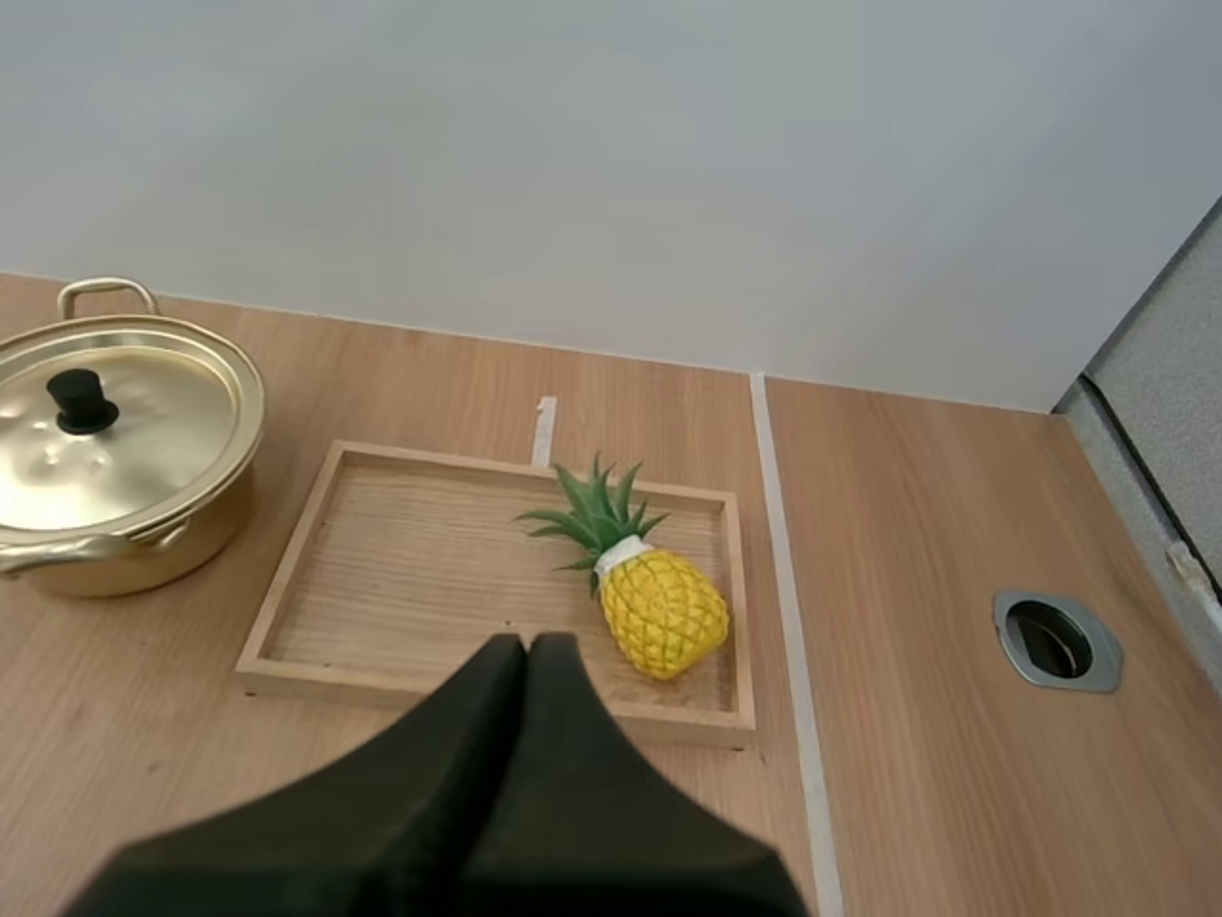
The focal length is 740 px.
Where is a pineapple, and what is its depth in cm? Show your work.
Position in the image: (663, 610)
Opposite edges: (562, 469), (698, 658)
Span in pixels = √((698 - 562)² + (658 - 469)²) = 233 px
Actual span ≈ 12.7 cm
Depth = focal length · actual span / span in pixels = 740 · 12.7 / 233 = 40.3 cm
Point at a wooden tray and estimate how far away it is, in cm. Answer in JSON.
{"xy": [409, 564], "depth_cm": 43.1}
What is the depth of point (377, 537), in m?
0.440
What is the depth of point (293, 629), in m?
0.393
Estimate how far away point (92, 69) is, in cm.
44.5
